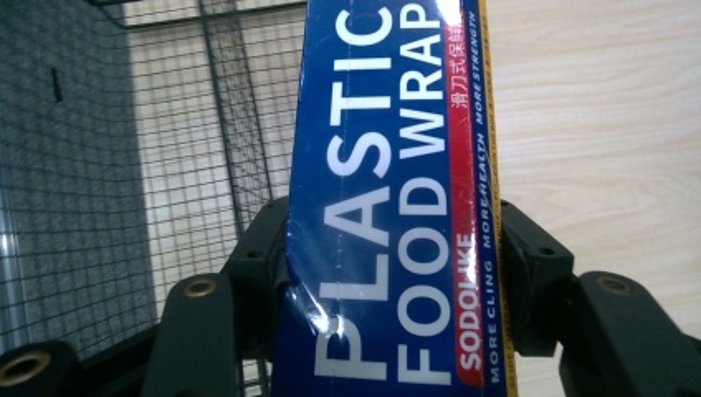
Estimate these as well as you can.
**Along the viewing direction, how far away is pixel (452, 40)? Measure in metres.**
Depth: 0.090 metres.

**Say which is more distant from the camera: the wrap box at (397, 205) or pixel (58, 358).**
The wrap box at (397, 205) is the farther one.

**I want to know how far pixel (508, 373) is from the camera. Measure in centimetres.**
I'd estimate 7.0 centimetres.

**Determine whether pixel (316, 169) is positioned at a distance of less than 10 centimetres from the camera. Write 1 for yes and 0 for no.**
1

